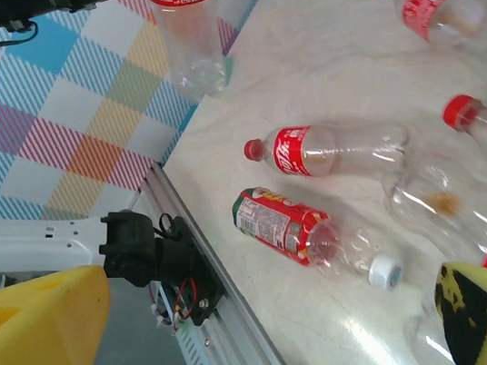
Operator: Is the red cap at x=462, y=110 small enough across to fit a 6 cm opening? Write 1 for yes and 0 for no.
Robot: 1
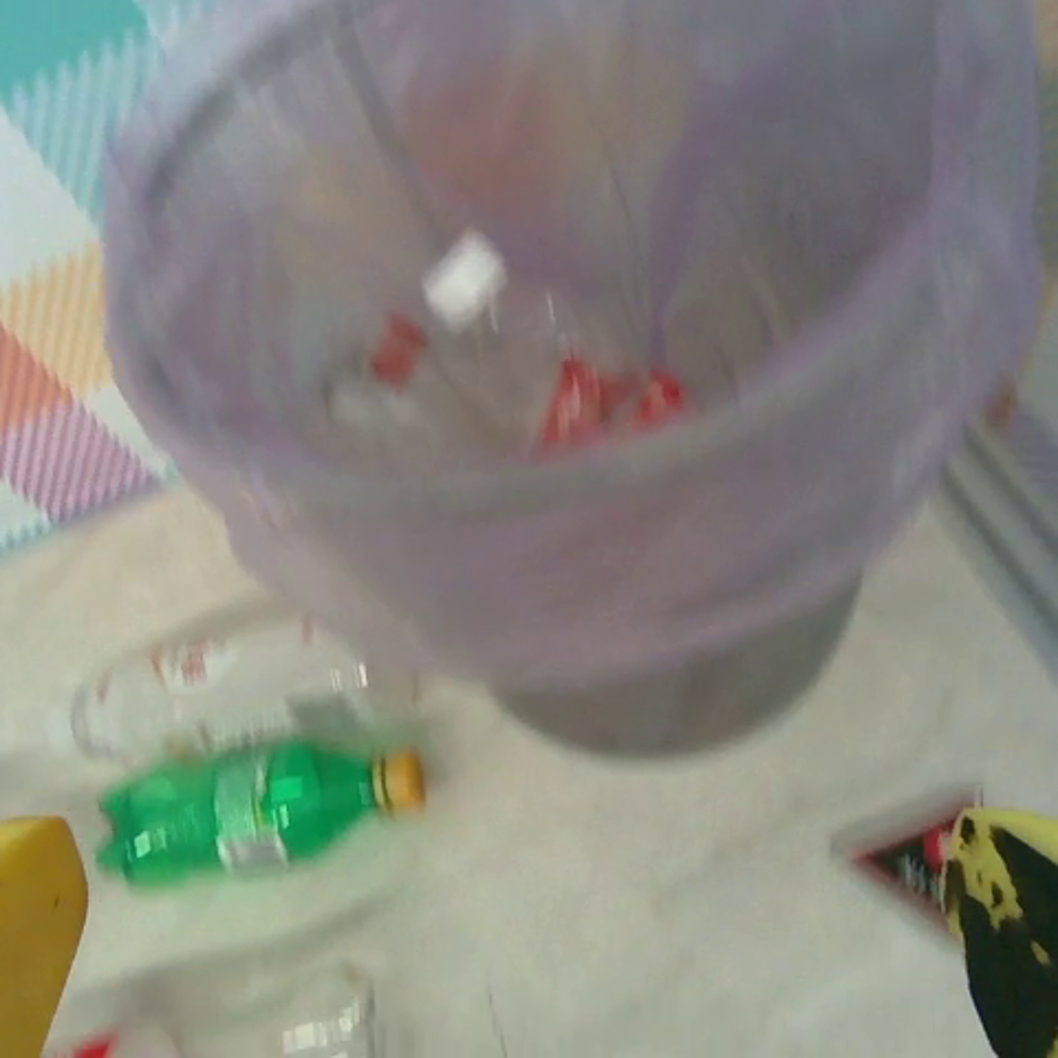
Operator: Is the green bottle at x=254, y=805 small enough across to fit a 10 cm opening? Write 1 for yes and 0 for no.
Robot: 1
